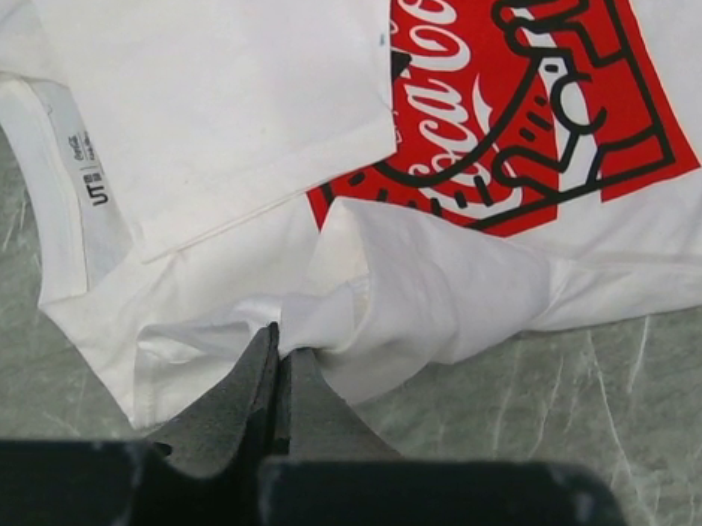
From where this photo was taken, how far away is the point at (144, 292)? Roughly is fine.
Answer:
35 cm
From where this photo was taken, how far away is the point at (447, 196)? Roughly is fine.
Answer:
39 cm
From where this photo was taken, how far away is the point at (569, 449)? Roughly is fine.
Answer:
39 cm
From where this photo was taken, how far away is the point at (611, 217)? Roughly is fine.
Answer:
40 cm
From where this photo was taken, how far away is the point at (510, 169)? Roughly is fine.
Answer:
40 cm
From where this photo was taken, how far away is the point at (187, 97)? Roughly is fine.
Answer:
37 cm
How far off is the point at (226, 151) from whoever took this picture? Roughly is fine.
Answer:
37 cm
